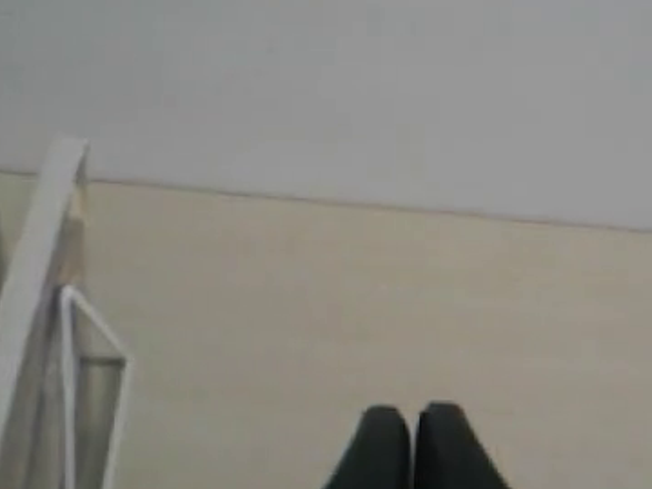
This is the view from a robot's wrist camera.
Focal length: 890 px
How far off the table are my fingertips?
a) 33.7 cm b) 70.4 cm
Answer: a
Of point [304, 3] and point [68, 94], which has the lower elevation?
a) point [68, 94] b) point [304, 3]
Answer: a
